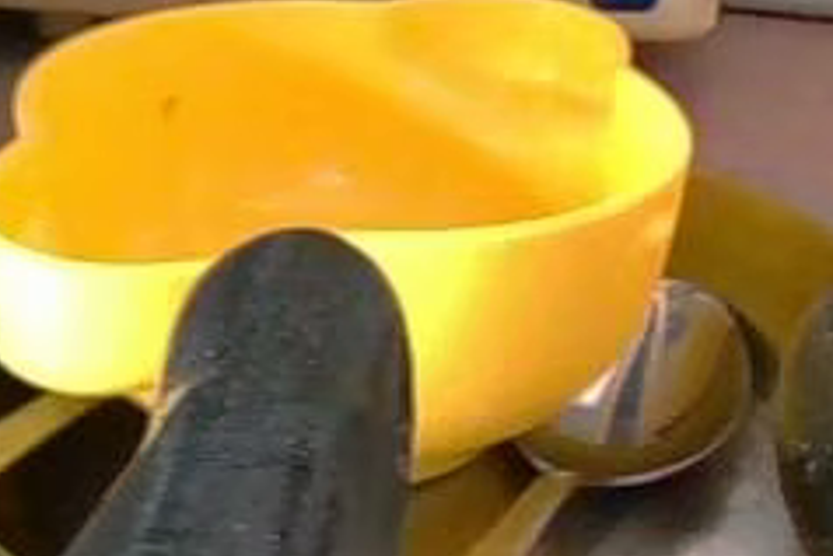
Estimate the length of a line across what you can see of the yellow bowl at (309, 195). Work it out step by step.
True size ~ 9.6 cm
Opposite edges: (19, 129), (657, 275)
Size in pixels = sqrt((657 - 19)**2 + (275 - 129)**2) = 654 px
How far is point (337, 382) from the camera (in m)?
0.081
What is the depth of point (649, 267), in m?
0.210
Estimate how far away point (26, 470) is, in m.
0.188
